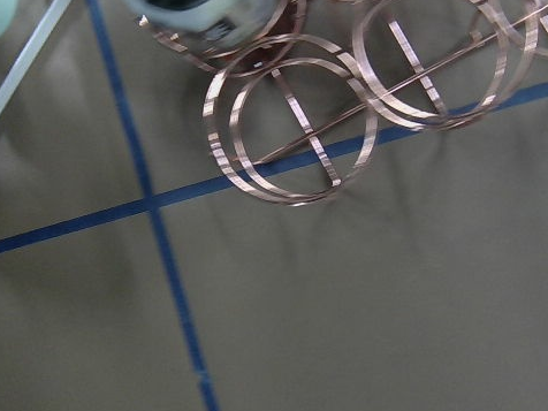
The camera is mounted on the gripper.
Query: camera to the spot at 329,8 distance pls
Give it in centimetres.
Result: 37.4
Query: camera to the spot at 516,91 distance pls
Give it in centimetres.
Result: 35.8
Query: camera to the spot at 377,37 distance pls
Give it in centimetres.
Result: 37.1
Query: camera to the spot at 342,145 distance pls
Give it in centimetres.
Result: 37.9
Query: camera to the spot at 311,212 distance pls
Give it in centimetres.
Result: 38.7
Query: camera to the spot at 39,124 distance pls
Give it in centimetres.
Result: 41.6
